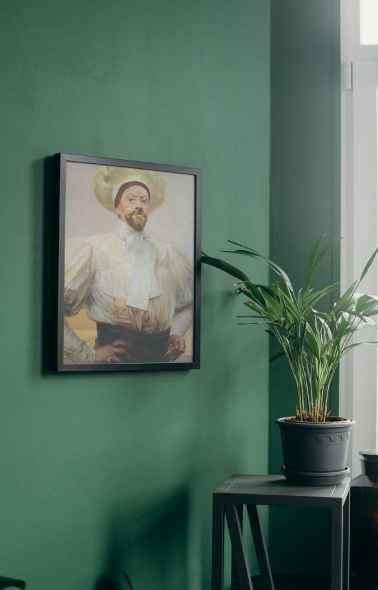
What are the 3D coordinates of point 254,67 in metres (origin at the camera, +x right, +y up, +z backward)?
(0.25, 0.85, -2.57)

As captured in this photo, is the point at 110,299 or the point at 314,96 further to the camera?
the point at 314,96

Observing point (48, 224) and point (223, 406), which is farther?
point (223, 406)

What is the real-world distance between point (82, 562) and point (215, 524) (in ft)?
1.40

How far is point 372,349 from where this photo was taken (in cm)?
267

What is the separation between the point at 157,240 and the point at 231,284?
0.36m

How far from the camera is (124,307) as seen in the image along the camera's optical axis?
7.17ft

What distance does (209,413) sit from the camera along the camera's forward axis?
2407 millimetres

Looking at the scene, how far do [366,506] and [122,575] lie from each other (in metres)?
0.87

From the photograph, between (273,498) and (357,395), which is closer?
(273,498)

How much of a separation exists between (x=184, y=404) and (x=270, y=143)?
41.7 inches

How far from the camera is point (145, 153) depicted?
2269 millimetres

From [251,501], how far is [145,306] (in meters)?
0.69

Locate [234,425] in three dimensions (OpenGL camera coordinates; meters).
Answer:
(0.16, -0.47, -2.48)

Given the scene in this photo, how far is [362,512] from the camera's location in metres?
2.40

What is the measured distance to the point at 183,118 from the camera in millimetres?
2367

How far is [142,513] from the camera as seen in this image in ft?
7.29

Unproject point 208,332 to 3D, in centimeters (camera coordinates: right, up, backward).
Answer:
(7, -13, -242)

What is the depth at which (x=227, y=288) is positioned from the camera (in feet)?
8.07

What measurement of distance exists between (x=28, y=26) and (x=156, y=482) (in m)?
1.48

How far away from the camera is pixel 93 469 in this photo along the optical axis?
2.12 metres
